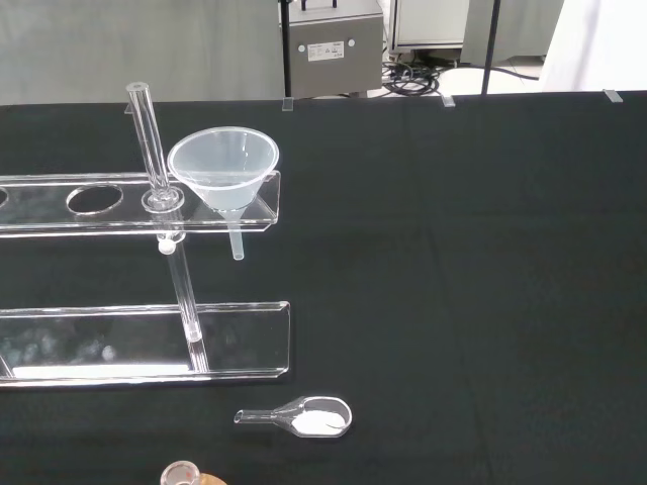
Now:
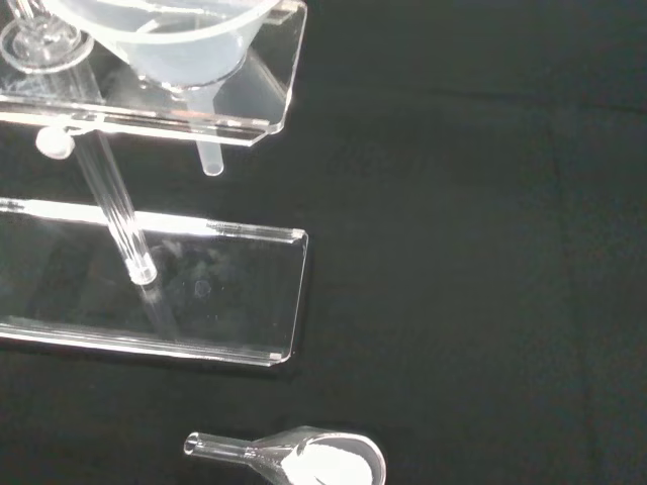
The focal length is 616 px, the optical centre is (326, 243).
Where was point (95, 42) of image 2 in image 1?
[186, 197]
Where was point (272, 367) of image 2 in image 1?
[278, 377]
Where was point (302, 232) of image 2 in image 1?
[286, 302]
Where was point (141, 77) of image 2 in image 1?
[208, 206]
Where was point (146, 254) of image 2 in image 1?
[196, 322]
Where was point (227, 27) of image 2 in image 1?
[247, 184]
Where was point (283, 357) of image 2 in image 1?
[284, 369]
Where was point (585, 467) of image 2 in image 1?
[467, 403]
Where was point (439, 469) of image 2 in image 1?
[383, 415]
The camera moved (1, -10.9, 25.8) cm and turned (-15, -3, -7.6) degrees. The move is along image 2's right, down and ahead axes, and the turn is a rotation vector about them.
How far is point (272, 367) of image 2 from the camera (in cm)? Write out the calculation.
Same point in image 1: (278, 377)
Lens distortion: small
With the camera's turn undone = (278, 377) rotated by (15, 3, 7.6) degrees = (305, 209)
Disparity in y = 209 - 367 = -158 px
Pixels from centre = 209 - 243 = -34 px
Depth = (focal length · move down - pixels from centre · move ahead) / disparity = (616 · (-10.9) - (-34) · 25.8) / (-158) = (-6714.4 - (-877.2)) / (-158) = -5837.2 / (-158) = 36.9 cm
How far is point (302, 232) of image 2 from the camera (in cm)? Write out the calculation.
Same point in image 1: (286, 302)
Lens distortion: small
With the camera's turn undone = (286, 302) rotated by (15, 3, 7.6) degrees = (321, 136)
Disparity in y = 136 - 232 = -96 px
Pixels from centre = 136 - 243 = -107 px
Depth = (focal length · move down - pixels from centre · move ahead) / disparity = (616 · (-10.9) - (-107) · 25.8) / (-96) = (-6714.4 - (-2760.6)) / (-96) = -3953.8 / (-96) = 41.2 cm
